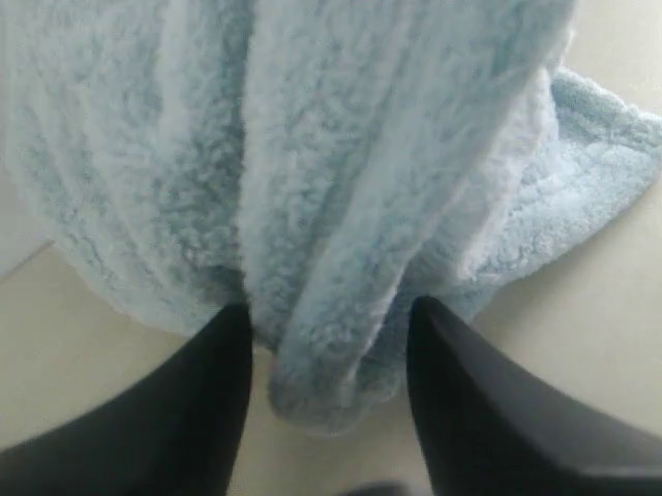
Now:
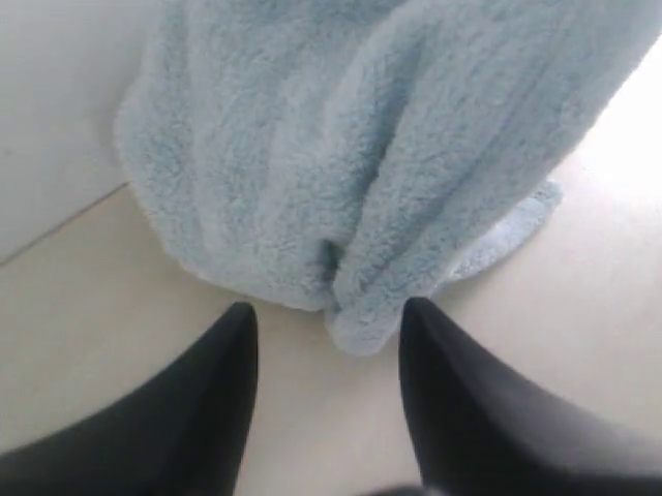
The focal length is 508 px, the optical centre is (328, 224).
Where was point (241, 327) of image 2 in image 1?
on the gripper
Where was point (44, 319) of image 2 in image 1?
out of view
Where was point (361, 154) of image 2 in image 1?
[225, 130]
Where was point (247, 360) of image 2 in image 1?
on the gripper
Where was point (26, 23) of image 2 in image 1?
out of view
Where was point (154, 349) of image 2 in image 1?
hidden
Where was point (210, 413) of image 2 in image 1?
on the gripper
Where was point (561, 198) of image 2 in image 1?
out of view
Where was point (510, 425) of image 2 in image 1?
on the gripper
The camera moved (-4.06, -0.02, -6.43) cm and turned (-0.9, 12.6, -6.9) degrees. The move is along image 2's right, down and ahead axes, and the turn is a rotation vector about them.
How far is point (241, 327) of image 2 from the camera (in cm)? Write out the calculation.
Match in image 1: it moves with the camera, so can't triangulate
Depth by eye: about 9.9 cm
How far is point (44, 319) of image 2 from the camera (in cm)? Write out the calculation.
Match in image 1: out of view, so can't triangulate
Depth by eye: about 20.0 cm
